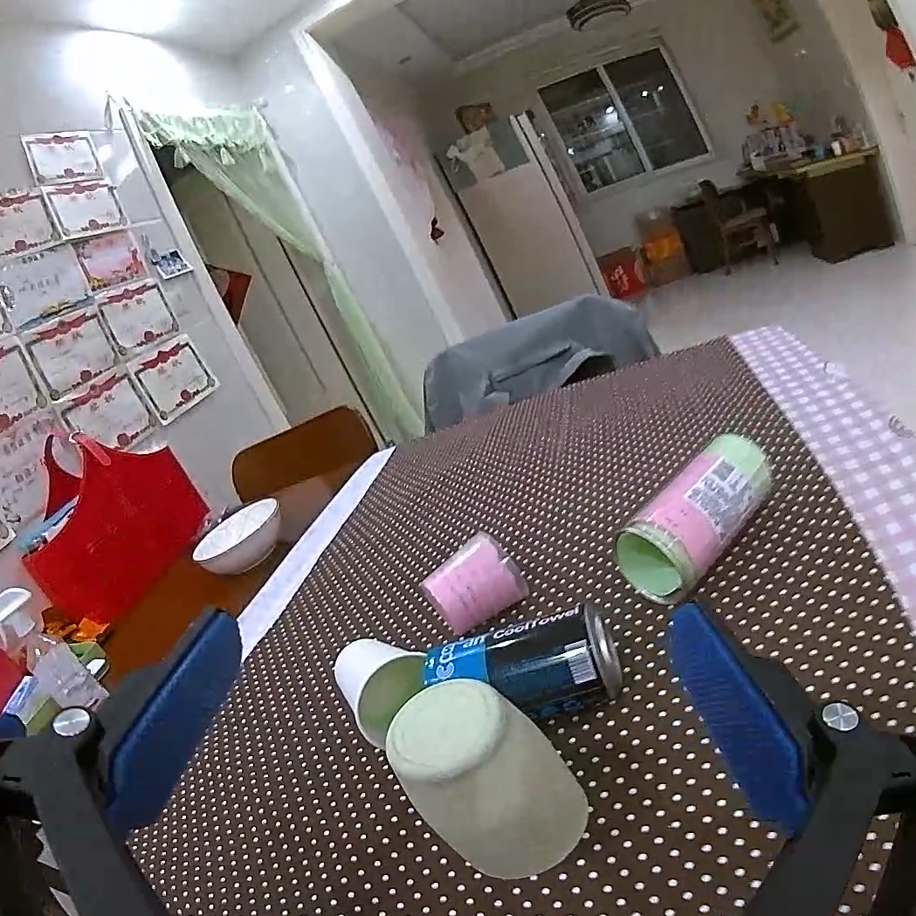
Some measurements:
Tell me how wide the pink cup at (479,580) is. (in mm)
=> 69mm
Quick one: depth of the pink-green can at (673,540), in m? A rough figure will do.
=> 0.33m
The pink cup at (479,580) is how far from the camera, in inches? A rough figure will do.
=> 16in
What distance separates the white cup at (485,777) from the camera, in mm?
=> 197mm
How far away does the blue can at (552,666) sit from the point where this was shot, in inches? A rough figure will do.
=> 11in
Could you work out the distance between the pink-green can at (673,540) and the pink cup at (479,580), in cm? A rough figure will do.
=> 15cm
